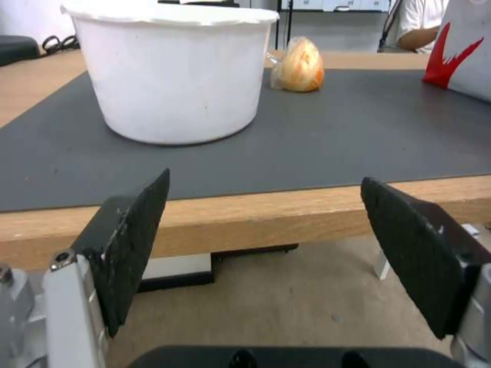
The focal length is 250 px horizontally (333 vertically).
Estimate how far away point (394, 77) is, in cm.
53.6
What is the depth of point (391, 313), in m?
1.103
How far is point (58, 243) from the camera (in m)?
0.178
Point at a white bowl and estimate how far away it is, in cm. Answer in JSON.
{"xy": [174, 69], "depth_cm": 22.3}
